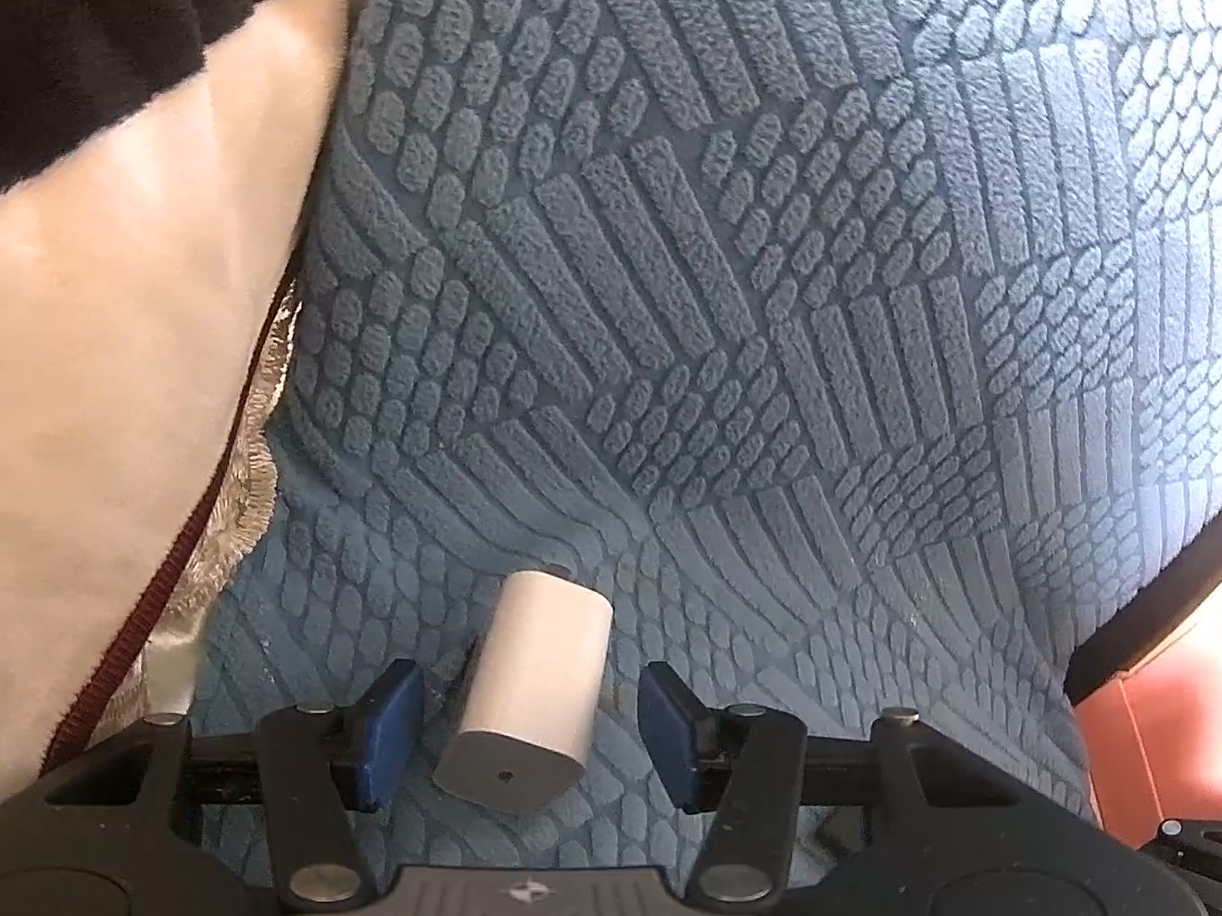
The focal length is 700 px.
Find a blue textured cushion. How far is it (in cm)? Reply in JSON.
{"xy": [829, 294], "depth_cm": 16.9}
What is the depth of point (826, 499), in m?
0.228
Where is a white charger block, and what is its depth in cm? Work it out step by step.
Pixel: (521, 746)
Edge pixels: (472, 674), (594, 717)
Span in the image = √((594 − 472)² + (717 − 674)²) = 129 px
Real span ≈ 2.7 cm
Distance from the camera = focal length × real span / span in the image = 700 × 2.7 / 129 = 14.7 cm
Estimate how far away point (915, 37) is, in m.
0.110
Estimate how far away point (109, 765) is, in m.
0.078
